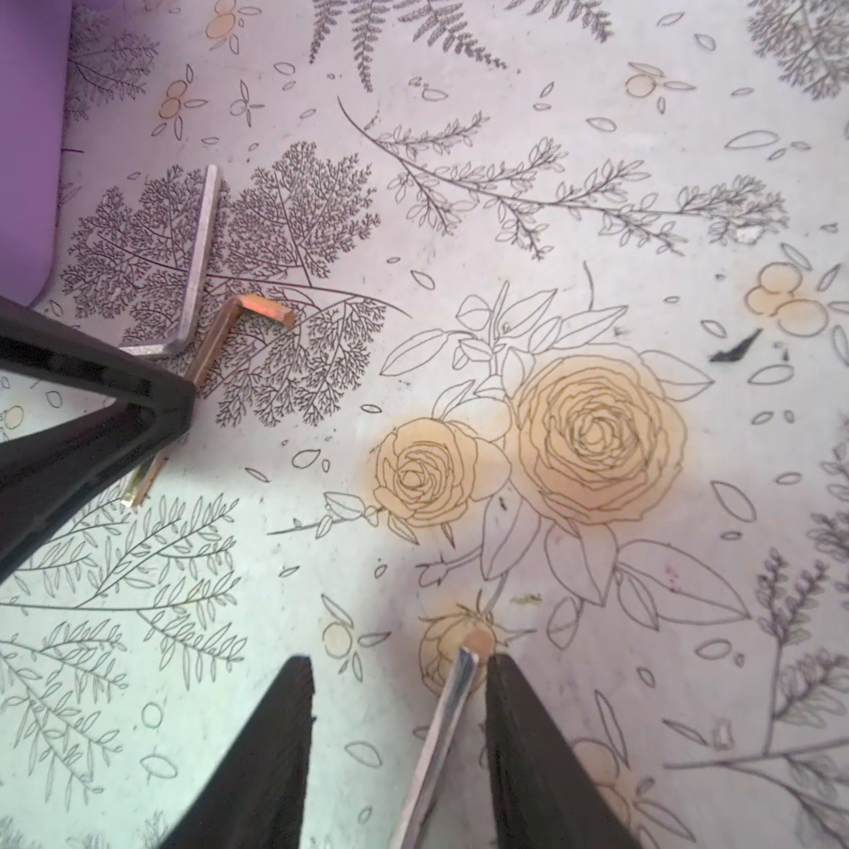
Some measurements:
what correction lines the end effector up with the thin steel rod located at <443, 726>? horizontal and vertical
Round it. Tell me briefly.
Approximately 1cm to the right and 2cm down.
